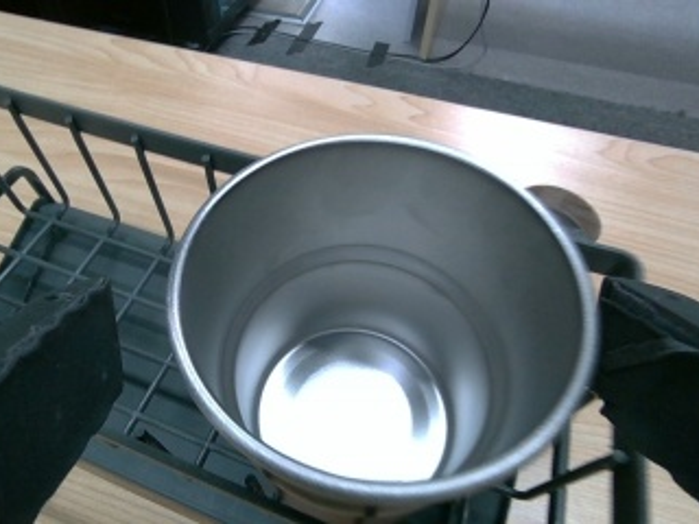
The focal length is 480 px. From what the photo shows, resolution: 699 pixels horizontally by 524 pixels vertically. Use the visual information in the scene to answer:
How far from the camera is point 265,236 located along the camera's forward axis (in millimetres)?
118

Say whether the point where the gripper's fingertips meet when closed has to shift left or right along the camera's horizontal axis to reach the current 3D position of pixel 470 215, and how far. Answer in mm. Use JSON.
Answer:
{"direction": "right", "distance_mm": 28}

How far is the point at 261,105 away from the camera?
325 millimetres

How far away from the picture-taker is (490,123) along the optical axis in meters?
0.323

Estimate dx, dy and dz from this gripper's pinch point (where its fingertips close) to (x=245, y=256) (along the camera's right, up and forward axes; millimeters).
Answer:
(-25, 8, 3)

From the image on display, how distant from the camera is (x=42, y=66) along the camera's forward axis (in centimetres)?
34.1

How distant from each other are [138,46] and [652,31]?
6.051 ft

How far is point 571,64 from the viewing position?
154.8 cm

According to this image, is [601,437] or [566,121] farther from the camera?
[566,121]

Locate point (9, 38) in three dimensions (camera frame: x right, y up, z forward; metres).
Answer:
(-0.273, 0.181, 0.359)

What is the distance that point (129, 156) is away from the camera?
290mm

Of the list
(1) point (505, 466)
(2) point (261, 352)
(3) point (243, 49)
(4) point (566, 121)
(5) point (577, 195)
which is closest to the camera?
(1) point (505, 466)

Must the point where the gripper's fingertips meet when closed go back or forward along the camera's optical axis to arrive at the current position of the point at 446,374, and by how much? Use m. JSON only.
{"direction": "forward", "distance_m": 0.021}

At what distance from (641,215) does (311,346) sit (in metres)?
0.232

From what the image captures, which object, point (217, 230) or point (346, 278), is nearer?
point (217, 230)

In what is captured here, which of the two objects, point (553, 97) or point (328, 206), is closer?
point (328, 206)

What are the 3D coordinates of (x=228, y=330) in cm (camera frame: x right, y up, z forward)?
(-3.0, -1.7, 11.7)

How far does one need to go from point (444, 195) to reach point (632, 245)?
7.98 inches

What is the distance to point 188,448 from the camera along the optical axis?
0.175m

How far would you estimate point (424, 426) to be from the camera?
0.434 feet

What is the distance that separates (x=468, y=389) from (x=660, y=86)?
1739 millimetres

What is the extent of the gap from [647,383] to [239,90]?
12.66 inches

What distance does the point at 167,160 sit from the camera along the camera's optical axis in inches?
11.42

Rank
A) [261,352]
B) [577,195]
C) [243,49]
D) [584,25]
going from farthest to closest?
1. [584,25]
2. [243,49]
3. [577,195]
4. [261,352]

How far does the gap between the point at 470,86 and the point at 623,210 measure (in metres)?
1.289

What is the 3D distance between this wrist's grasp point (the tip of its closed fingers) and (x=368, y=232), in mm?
21

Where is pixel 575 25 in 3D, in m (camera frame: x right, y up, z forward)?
(0.760, 0.802, 1.660)
